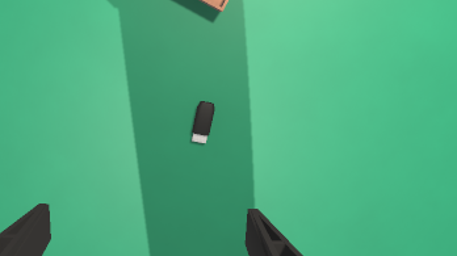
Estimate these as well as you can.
Q1. In this image, is the plug @ [202, 121] less than 0.2 m from the tips of the fingers? Yes or no?
A1. no

Q2. What's the horizontal offset of the surface at [196, 29] from the tool tip in this view (m)?
A2. 0.032 right

Q3. Side of the surface at [416, 172] with respect to the end effector: left or right?
A3. right

Q4. In order to align with the surface at [275, 200], should the arm translate left or right?
A4. right

Q5. Along the direction of approach, how far does the surface at [275, 200] lie ahead of the tips (m)? Leave out the unit.
A5. 0.287

Q6. What's the along-axis gap between the gripper tips and the surface at [416, 172] (m)? Leave out the unit.
A6. 0.283

Q7. In the robot's wrist image, does the tool tip move up or down to aim at the surface at [196, 29]?
A7. up

